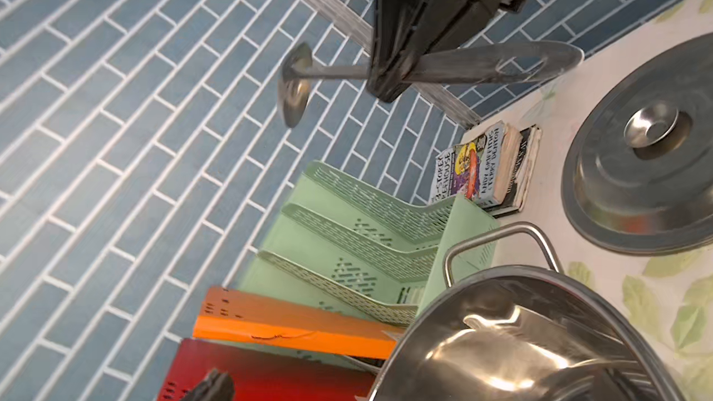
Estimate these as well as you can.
Moving straight along its axis, the tool tip reaches the level of the steel lid after 26.6cm.
Compared with the fingertips, the steel lid sits off to the side by 28.1cm to the right.
The picture puts the orange folder at a depth of 40.9cm.
